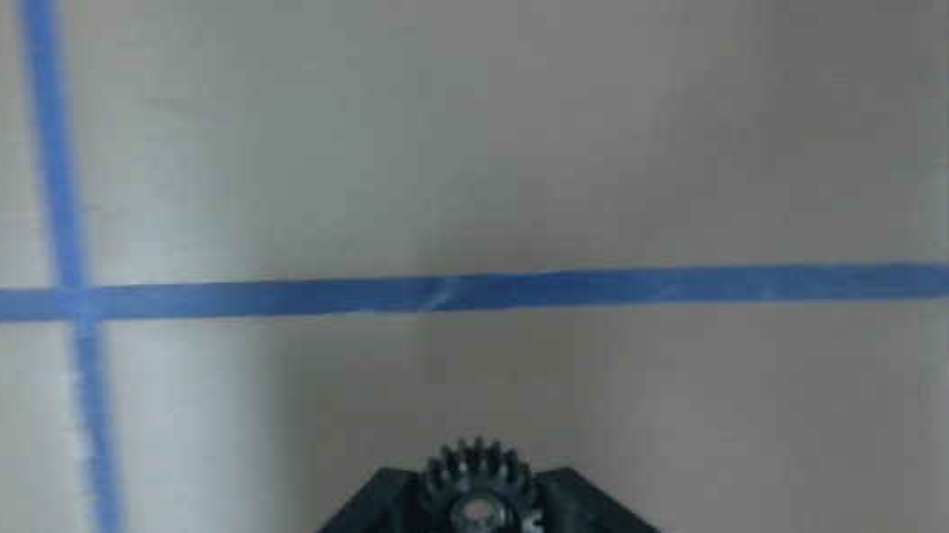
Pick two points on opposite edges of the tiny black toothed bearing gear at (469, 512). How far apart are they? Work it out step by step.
Real span ≈ 2.0 cm
Endpoints: (421, 512), (541, 512)
Apparent span = 541 - 421 = 120 px
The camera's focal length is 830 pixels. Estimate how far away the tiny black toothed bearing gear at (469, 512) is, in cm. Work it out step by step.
Distance = focal length × real span / apparent span = 830 × 2.0 / 120 = 13.8 cm
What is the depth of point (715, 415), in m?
0.227
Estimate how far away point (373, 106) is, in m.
0.224
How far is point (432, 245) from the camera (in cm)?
22.7
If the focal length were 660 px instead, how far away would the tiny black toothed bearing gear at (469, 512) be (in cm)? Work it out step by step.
Distance = focal length × real span / apparent span = 660 × 2.0 / 120 = 11.0 cm
